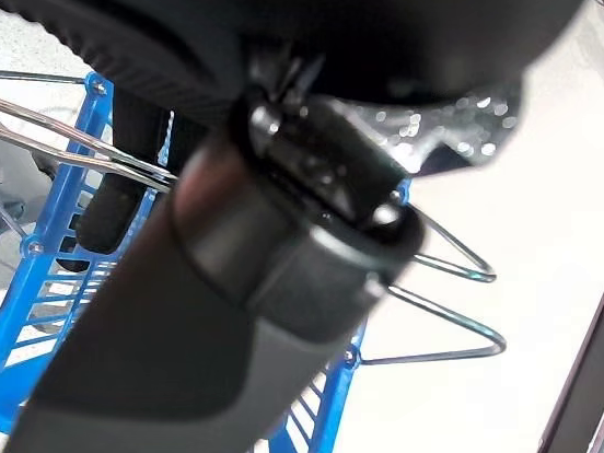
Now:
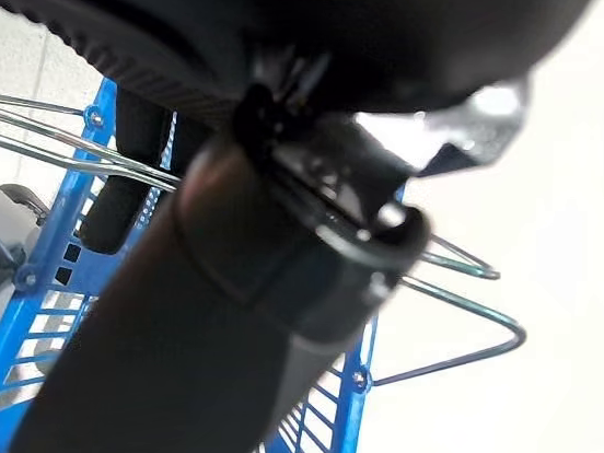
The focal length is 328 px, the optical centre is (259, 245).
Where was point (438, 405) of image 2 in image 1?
out of view
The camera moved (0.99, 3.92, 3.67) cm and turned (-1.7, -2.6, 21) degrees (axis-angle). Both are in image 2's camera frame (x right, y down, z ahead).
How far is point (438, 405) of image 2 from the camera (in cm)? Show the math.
Same point in image 1: out of view, so can't triangulate
Depth: about 65.2 cm
